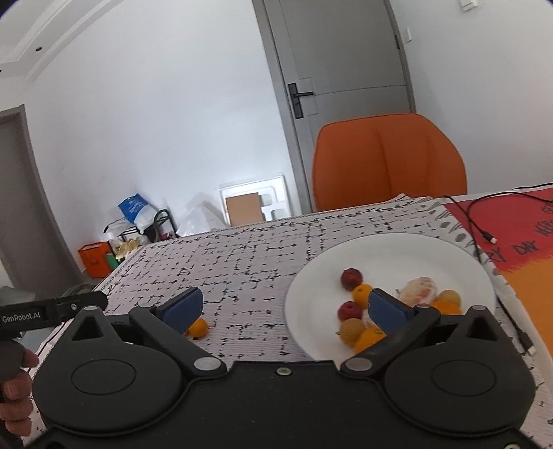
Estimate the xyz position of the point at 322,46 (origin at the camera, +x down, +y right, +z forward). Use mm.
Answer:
(-1125, 236, 1301)

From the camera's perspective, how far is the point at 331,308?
25.8 centimetres

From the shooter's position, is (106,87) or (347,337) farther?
(106,87)

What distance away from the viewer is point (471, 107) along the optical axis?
80.1 cm

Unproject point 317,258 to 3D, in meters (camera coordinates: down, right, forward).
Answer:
(0.035, 0.039, 0.296)

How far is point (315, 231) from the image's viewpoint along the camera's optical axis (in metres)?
0.43

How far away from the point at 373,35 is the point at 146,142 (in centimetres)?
176.3

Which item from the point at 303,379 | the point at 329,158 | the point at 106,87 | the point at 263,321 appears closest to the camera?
the point at 303,379

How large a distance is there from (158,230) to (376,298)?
6.249ft

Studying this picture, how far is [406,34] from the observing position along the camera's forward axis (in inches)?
43.32

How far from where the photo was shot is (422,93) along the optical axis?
1.23 m

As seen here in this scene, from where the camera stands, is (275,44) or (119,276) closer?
(119,276)

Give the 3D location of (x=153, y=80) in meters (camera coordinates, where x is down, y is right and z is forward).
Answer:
(-1.062, -0.939, 1.457)

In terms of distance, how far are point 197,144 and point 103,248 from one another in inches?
51.98

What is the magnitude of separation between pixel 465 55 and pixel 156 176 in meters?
2.07

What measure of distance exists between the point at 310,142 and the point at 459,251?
4.805 feet

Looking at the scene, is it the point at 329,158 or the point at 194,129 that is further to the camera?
the point at 194,129

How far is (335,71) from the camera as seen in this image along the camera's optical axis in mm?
1369

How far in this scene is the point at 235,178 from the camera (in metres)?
1.74

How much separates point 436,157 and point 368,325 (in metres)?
0.65

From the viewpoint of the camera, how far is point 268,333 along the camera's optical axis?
9.95 inches

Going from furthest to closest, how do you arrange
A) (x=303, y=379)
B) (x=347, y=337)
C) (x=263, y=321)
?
(x=263, y=321) > (x=347, y=337) > (x=303, y=379)

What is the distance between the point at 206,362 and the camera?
0.186 ft
